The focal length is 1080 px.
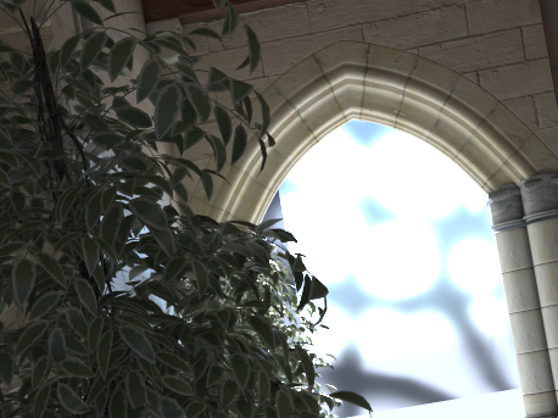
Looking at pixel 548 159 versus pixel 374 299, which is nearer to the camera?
pixel 548 159

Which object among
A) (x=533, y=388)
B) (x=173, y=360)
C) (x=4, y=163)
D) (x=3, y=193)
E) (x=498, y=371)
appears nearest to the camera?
(x=173, y=360)

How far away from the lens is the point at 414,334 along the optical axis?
768 cm

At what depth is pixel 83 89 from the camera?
73.5 inches

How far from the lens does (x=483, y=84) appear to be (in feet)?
19.6

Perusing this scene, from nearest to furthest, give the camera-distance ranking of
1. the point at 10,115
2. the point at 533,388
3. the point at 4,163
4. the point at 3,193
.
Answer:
the point at 4,163, the point at 3,193, the point at 10,115, the point at 533,388

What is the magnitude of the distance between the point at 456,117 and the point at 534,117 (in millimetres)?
424

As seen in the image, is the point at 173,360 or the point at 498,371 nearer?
the point at 173,360

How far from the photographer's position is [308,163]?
7.94m

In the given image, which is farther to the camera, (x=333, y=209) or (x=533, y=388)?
(x=333, y=209)

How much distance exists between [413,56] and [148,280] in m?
4.46

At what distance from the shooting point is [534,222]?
5.86m

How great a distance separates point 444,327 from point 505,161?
2008 mm

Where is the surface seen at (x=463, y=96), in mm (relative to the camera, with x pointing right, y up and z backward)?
(1010, 606, -5990)

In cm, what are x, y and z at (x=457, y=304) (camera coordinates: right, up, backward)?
(128, -68, -767)

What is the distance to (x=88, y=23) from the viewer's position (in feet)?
15.0

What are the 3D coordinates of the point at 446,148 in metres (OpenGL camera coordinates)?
(0.95, 0.34, -6.16)

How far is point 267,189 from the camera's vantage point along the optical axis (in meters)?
6.21

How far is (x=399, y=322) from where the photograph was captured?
303 inches

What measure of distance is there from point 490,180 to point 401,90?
70 centimetres

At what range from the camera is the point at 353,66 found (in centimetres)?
609

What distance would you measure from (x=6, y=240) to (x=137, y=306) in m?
0.25

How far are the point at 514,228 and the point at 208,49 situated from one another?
196cm
